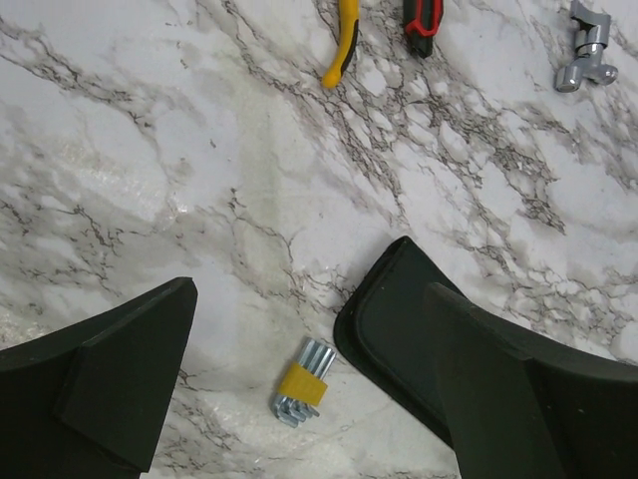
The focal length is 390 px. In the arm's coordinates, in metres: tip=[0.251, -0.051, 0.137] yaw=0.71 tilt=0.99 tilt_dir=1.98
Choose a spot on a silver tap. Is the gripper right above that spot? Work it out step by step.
Silver tap: at (592, 37)
Spot straight below the gripper: (236, 280)
Gap right in the picture ≈ 0.352 m
Gap up in the picture ≈ 0.239 m
Picture right, in the arm's axes = (cos(yaw), sin(yaw)) = (cos(0.71), sin(0.71)) = (0.758, 0.652)
Picture up, in the arm's axes = (-sin(yaw), cos(yaw)) = (-0.652, 0.758)
Move = gap right × picture right + gap up × picture up = 0.352 × (0.758, 0.652) + 0.239 × (-0.652, 0.758) = (0.111, 0.411) m
Goal = tip + move = (0.251, -0.051) + (0.111, 0.411) = (0.362, 0.360) m
Distance to move = √(0.111² + 0.411²) = 0.426 m
Lined up (within 0.02 m)? 0.426 ≥ 0.02, so no
